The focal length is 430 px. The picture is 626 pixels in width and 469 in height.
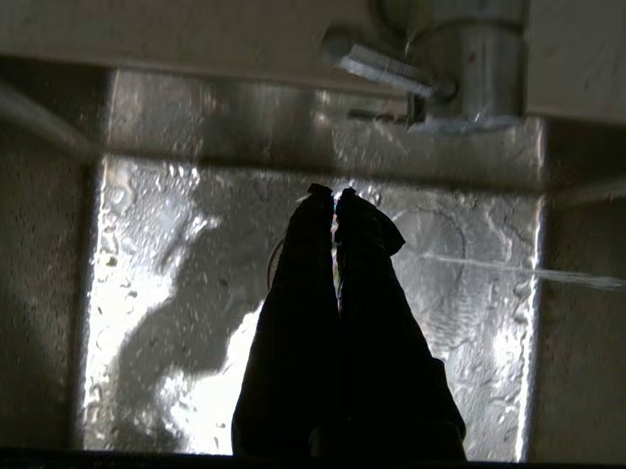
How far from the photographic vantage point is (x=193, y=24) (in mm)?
233

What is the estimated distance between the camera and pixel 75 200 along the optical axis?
390 millimetres

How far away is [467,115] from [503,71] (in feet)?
0.07

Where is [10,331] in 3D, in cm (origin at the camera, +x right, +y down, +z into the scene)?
(-22.7, 7.3, 30.4)

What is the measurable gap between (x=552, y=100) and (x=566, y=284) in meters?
0.24

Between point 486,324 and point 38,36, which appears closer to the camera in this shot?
point 38,36

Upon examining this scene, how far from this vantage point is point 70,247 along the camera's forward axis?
15.23 inches

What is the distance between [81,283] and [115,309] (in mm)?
42

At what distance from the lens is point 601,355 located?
39.4 centimetres

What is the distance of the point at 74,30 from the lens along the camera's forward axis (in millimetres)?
220

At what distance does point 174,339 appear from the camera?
439 millimetres

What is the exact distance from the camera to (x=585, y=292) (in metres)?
0.41

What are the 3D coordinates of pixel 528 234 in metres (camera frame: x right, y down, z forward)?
(0.236, 0.000, 0.479)

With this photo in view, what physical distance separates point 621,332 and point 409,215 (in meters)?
0.21

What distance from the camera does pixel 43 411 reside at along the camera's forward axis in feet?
1.19

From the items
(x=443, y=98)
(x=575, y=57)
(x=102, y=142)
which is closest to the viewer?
(x=443, y=98)

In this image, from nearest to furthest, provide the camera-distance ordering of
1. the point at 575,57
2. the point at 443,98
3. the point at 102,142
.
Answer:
the point at 443,98
the point at 575,57
the point at 102,142

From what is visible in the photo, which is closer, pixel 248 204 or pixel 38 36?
pixel 38 36

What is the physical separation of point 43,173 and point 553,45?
0.37 meters

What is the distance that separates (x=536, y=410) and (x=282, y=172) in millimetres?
367

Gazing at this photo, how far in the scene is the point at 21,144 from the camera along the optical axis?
29.2 cm

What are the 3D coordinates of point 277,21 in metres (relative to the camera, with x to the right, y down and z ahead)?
(-0.020, -0.120, 0.239)

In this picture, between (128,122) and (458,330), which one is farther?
(458,330)
